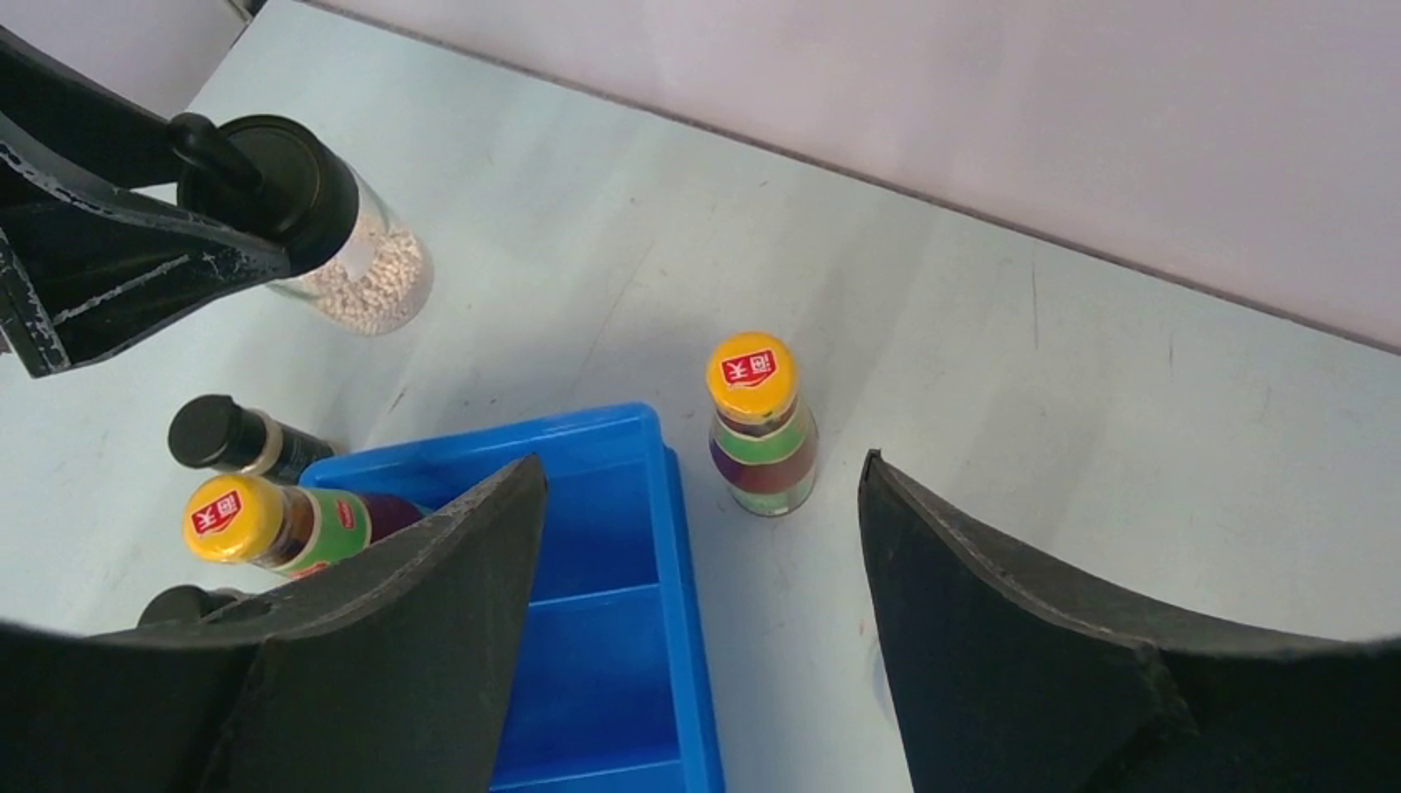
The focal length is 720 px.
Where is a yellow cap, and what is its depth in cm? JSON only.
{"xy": [235, 503], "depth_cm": 25.9}
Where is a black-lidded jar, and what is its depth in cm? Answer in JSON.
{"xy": [230, 438], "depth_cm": 37.1}
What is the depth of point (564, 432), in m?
0.37
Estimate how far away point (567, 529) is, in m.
0.43
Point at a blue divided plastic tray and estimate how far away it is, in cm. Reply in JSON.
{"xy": [610, 722], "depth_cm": 39.8}
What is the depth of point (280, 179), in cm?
27.6
